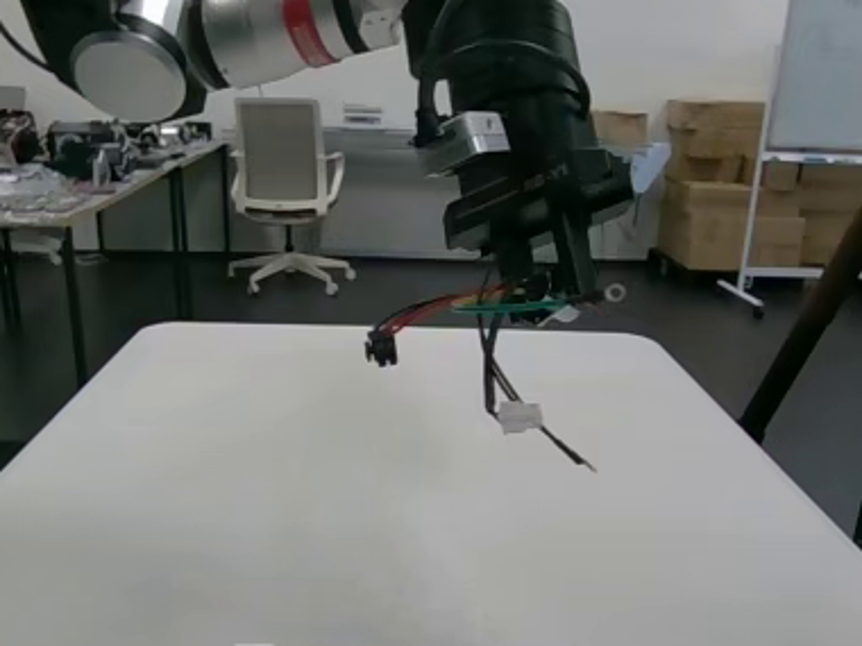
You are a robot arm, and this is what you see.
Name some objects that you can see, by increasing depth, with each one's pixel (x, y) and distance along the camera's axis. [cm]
1. white office chair: [284, 177]; 427.5 cm
2. brown cardboard box: [681, 114]; 464.0 cm
3. brown cardboard box: [824, 232]; 470.1 cm
4. brown cardboard box: [624, 130]; 471.4 cm
5. brown cardboard box: [697, 239]; 472.7 cm

